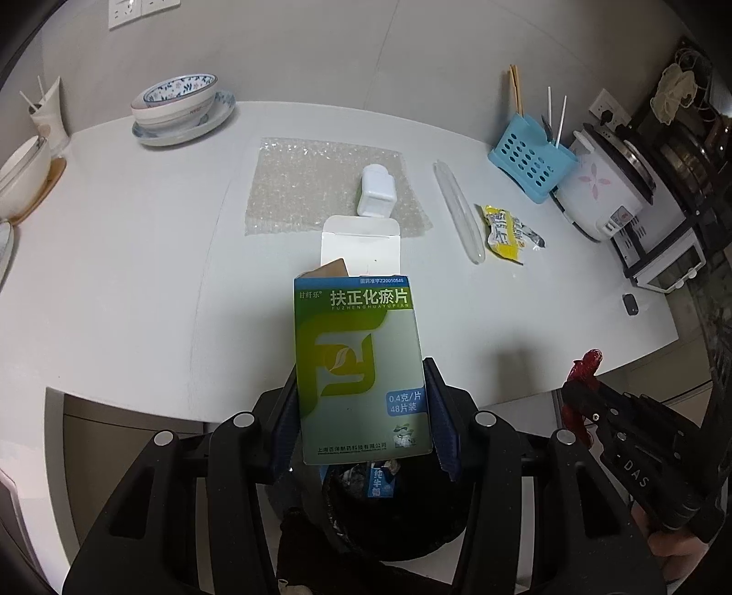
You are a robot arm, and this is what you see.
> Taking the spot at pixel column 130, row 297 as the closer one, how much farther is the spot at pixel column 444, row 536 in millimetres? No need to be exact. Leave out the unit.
133
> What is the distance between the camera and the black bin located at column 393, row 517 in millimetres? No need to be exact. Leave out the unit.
470
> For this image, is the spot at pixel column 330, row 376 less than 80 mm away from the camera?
No.
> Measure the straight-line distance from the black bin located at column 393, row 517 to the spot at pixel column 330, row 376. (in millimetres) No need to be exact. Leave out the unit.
580
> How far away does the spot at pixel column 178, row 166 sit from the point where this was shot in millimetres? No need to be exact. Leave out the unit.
308
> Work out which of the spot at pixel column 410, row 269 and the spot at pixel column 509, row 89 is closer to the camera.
spot at pixel column 410, row 269
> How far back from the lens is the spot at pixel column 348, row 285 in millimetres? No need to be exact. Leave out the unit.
111
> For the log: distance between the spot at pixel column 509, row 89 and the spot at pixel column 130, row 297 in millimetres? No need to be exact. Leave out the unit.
736
